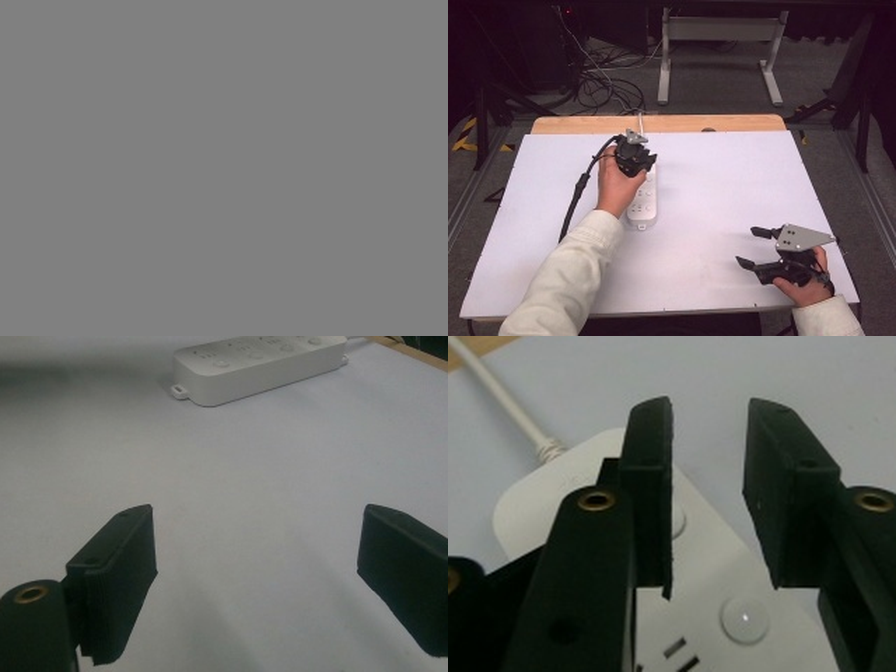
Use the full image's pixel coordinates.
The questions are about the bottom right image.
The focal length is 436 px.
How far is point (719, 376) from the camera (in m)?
0.230
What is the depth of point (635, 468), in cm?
7.9
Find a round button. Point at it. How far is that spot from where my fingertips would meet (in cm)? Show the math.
Where the fingertips would meet: at (697, 437), depth ≈ 10.8 cm
Round button: at (744, 619), depth ≈ 13.5 cm
Forward = object depth − fingertip depth = 13.5 − 10.8 = 2.7 cm
Right of the fingertips ≈ 1.6 cm
Down from the fingertips ≈ 5.5 cm
Straight-line distance = √(forward² + right² + down²) = √(2.7² + 1.6² + 5.5²) = 6.3 cm
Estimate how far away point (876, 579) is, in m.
0.060
